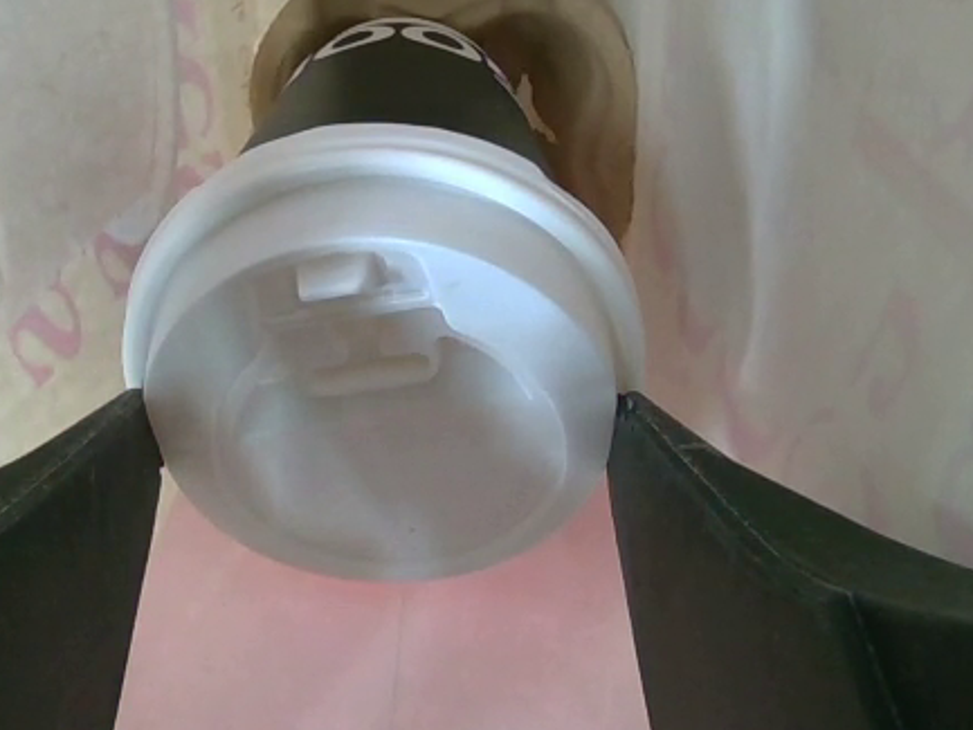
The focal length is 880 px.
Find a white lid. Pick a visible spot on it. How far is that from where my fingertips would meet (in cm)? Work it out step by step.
Where the fingertips would meet: at (388, 405), depth ≈ 14.9 cm
White lid: at (383, 349), depth ≈ 13.2 cm
Ahead = object depth - fingertip depth = 13.2 - 14.9 = -1.7 cm
Right of the fingertips ≈ 0.0 cm
Down from the fingertips ≈ -1.0 cm
Straight-line distance = sqrt(ahead^2 + right^2 + down^2) = sqrt((-1.7)^2 + 0.0^2 + (-1.0)^2) = 2.0 cm
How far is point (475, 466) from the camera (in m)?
0.143
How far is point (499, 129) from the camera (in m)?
0.160
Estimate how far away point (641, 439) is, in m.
0.121
